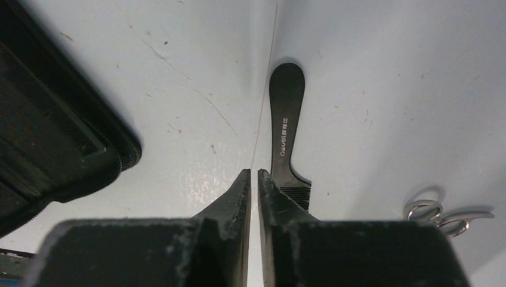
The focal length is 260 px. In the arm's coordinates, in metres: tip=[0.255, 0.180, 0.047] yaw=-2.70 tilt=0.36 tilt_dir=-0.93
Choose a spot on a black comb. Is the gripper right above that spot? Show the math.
Black comb: pixel (287, 77)
Where the gripper would land: (258, 142)
Error right in the image ≈ 0.017 m
Error up in the image ≈ 0.048 m
Image right, in the arm's axes = (cos(yaw), sin(yaw)) = (cos(-2.70), sin(-2.70)) = (-0.904, -0.427)
Image up, in the arm's axes = (-sin(yaw), cos(yaw)) = (0.427, -0.904)
Move = error right * image right + error up * image up = 0.017 * (-0.904, -0.427) + 0.048 * (0.427, -0.904) = (0.005, -0.051) m
Goal = tip + move = (0.255, 0.180) + (0.005, -0.051) = (0.260, 0.129) m
Distance to move = sqrt(0.005^2 + (-0.051)^2) = 0.051 m
Lined up (within 0.02 m)? 0.051 >= 0.02, so no
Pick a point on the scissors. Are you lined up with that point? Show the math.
Scissors: pixel (462, 217)
Where the gripper would land: (258, 142)
Error right in the image ≈ 0.163 m
Error up in the image ≈ -0.063 m
Image right, in the arm's axes = (cos(yaw), sin(yaw)) = (cos(-2.70), sin(-2.70)) = (-0.904, -0.427)
Image up, in the arm's axes = (-sin(yaw), cos(yaw)) = (0.427, -0.904)
Move = error right * image right + error up * image up = 0.163 * (-0.904, -0.427) + (-0.063) * (0.427, -0.904) = (-0.174, -0.013) m
Goal = tip + move = (0.255, 0.180) + (-0.174, -0.013) = (0.081, 0.167) m
Distance to move = sqrt((-0.174)^2 + (-0.013)^2) = 0.174 m
Lined up (within 0.02 m)? 0.174 >= 0.02, so no
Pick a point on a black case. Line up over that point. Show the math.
Black case: pixel (69, 146)
Where the gripper would land: (258, 142)
Error right in the image ≈ -0.135 m
Error up in the image ≈ -0.002 m
Image right, in the arm's axes = (cos(yaw), sin(yaw)) = (cos(-2.70), sin(-2.70)) = (-0.904, -0.427)
Image up, in the arm's axes = (-sin(yaw), cos(yaw)) = (0.427, -0.904)
Move = error right * image right + error up * image up = -0.135 * (-0.904, -0.427) + (-0.002) * (0.427, -0.904) = (0.121, 0.059) m
Goal = tip + move = (0.255, 0.180) + (0.121, 0.059) = (0.376, 0.239) m
Distance to move = sqrt(0.121^2 + 0.059^2) = 0.135 m
Lined up before moving (within 0.02 m)? 0.135 >= 0.02, so no
